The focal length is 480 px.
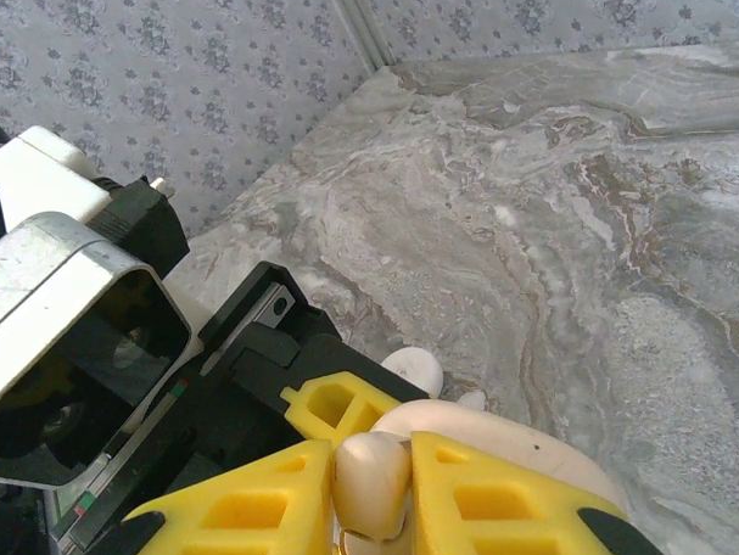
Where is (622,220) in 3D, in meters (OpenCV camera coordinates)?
(0.186, -0.041, 0.348)

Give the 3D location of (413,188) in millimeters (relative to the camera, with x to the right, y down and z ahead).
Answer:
(46, -95, 505)

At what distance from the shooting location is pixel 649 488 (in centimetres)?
23.1

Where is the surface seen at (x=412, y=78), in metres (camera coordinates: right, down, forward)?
(0.063, -0.295, 0.703)

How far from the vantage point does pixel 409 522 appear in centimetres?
8.7

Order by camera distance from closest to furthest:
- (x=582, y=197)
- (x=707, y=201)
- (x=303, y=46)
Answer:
(x=707, y=201) → (x=582, y=197) → (x=303, y=46)

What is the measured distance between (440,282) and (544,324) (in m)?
0.098

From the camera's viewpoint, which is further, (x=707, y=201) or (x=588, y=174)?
(x=588, y=174)

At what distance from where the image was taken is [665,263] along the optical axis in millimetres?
308

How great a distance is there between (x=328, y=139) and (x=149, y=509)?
2.226ft

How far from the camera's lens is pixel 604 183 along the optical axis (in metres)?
0.381

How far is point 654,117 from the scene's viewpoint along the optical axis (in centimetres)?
40.4

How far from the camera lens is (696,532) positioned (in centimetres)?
21.2

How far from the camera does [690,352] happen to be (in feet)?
0.867

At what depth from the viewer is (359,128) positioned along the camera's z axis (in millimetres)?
670

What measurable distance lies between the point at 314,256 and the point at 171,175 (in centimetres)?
32.6

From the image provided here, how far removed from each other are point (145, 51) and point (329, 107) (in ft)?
0.973

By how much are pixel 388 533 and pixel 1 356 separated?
0.071 meters

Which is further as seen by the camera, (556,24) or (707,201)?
(556,24)

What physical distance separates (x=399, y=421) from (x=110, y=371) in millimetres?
61

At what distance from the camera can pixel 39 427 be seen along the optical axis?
0.297 feet

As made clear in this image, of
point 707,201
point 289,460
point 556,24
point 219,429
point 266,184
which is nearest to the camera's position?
point 289,460

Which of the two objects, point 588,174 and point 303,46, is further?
point 303,46
